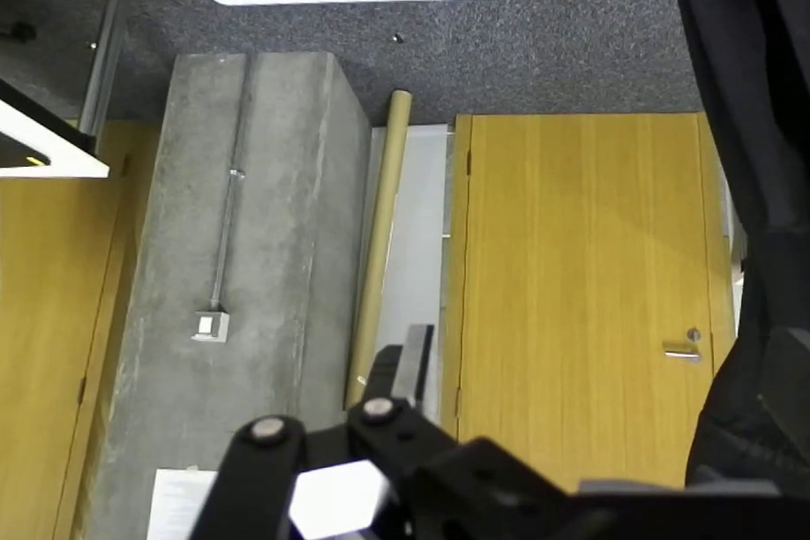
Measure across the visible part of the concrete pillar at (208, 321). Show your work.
Real size: about 73.4 cm
Edge pixels: (128, 306), (348, 349)
Size in the image = sqrt((348 - 128)^2 + (349 - 306)^2) = 224 px
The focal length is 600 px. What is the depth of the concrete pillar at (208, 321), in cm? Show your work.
Distance from the camera = focal length * real size / size in the image = 600 * 73.4 / 224 = 196.6 cm
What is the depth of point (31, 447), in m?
2.32
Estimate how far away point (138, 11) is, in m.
1.95
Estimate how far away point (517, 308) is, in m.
2.30
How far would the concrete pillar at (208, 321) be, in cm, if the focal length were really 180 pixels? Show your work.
Distance from the camera = focal length * real size / size in the image = 180 * 73.4 / 224 = 59.0 cm
